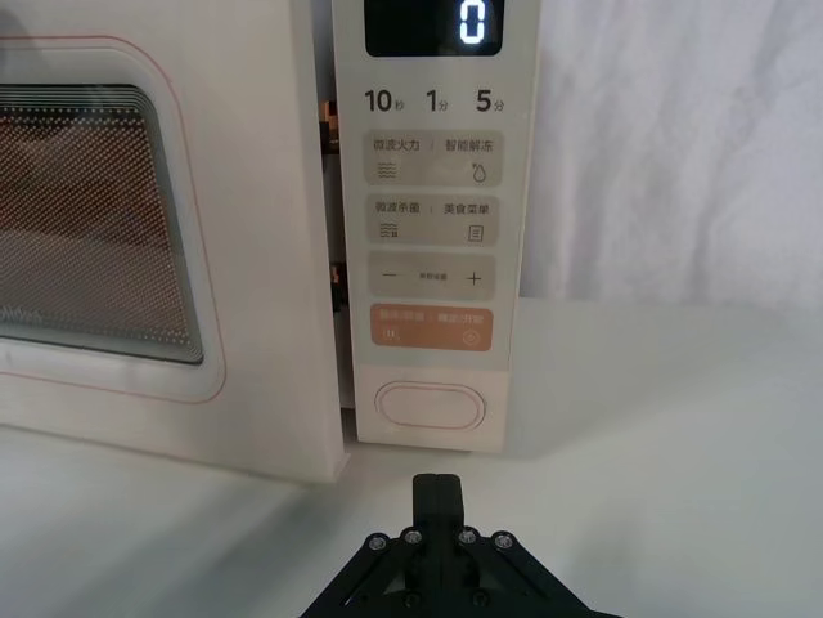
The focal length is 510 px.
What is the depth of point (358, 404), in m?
0.270
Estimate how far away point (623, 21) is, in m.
0.446
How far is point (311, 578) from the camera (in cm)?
22.0
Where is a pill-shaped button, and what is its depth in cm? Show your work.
Position in the image: (431, 407)
Edges: (375, 402), (484, 409)
Span in pixels = √((484 - 375)² + (409 - 402)²) = 109 px
Physical span ≈ 5.7 cm
Distance from the camera = focal length × physical span / span in pixels = 510 × 5.7 / 109 = 26.7 cm
